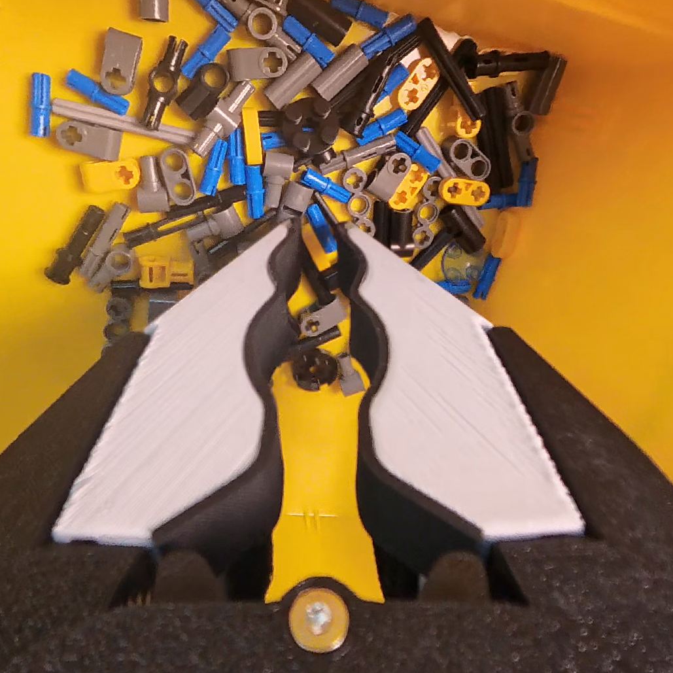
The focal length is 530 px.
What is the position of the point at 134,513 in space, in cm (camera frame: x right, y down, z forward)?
(-2.5, 2.1, 6.8)

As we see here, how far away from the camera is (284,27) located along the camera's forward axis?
0.424 feet

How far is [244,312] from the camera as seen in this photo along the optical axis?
0.100 m

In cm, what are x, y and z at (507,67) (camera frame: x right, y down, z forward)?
(4.8, -7.6, 14.1)

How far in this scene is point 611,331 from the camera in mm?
135

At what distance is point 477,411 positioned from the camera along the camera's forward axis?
82mm

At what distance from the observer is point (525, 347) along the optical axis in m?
0.094

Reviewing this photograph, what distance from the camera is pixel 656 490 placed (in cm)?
7.2

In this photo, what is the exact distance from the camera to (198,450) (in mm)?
75

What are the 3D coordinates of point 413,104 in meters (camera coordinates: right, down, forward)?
(0.022, -0.067, 0.145)

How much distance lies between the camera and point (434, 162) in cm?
15.1

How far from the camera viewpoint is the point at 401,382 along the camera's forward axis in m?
0.086
